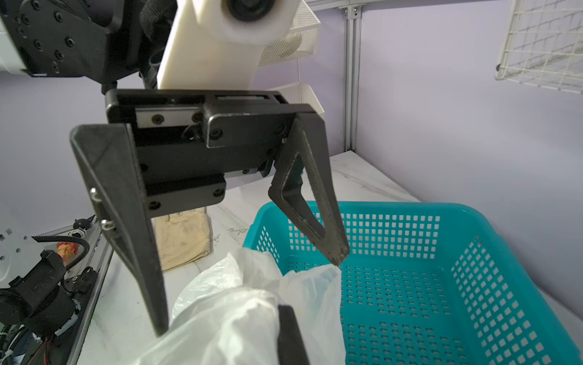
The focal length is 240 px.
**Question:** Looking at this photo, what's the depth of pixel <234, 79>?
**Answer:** 13.6 centimeters

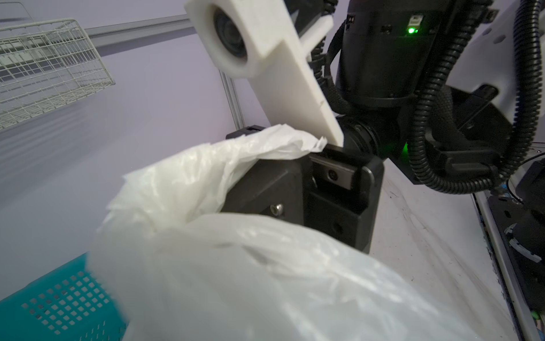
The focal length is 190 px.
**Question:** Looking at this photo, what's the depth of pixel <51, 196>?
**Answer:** 37.2 centimeters

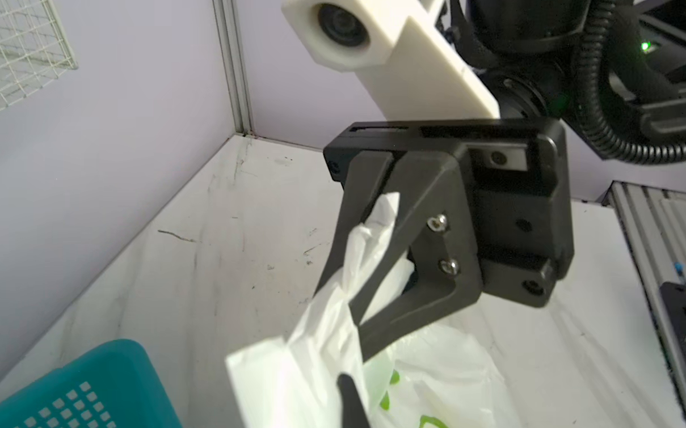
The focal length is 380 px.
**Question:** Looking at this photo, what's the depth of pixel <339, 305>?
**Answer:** 11.5 centimeters

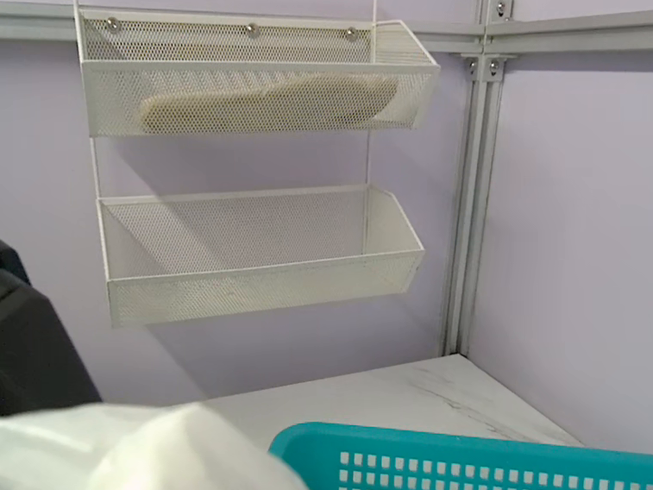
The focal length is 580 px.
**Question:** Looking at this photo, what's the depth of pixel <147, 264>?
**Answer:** 63.6 centimeters

